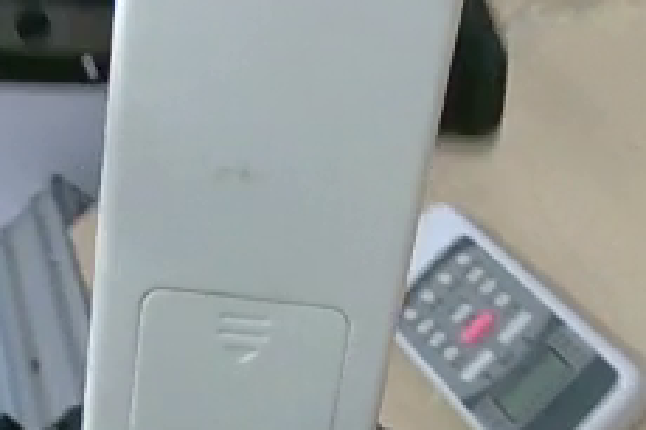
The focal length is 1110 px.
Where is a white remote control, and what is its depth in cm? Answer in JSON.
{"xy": [540, 386], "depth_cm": 37.3}
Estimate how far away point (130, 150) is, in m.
0.12
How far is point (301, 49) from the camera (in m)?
0.11
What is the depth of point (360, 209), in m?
0.12
